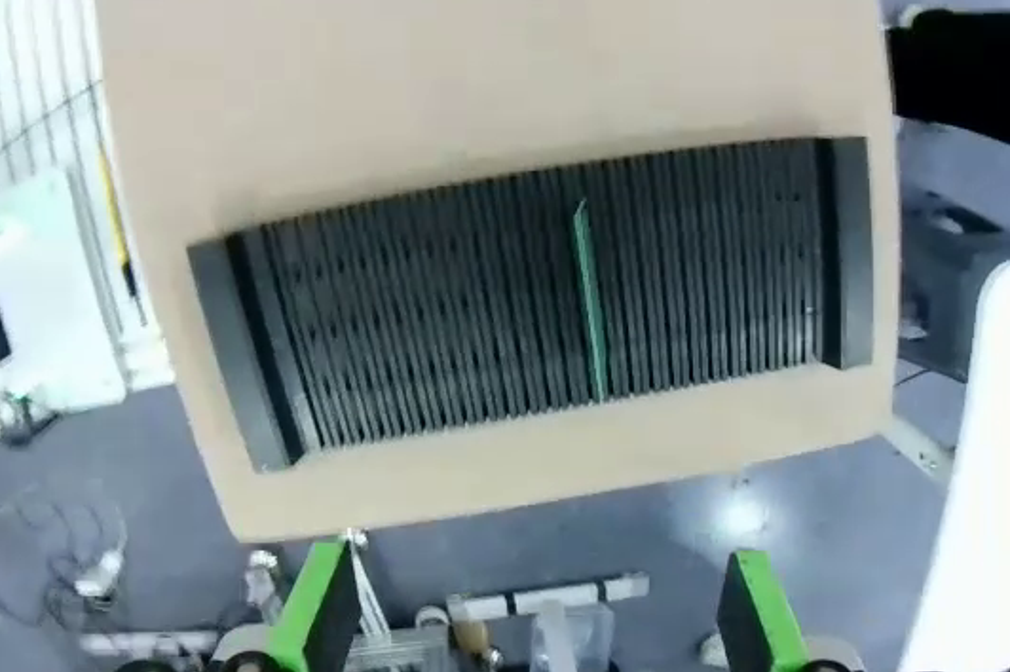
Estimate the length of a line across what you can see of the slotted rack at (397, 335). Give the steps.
Actual size ≈ 17.6 cm
Opposite edges: (522, 173), (564, 409)
Size in the image = √((564 - 522)² + (409 - 173)²) = 240 px
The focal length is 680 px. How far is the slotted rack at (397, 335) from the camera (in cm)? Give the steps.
Depth = focal length × actual size / size in the image = 680 × 17.6 / 240 = 49.9 cm
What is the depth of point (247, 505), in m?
0.537
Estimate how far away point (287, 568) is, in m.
1.605
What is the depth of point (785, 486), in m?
1.708
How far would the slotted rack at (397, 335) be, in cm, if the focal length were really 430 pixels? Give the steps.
Depth = focal length × actual size / size in the image = 430 × 17.6 / 240 = 31.5 cm
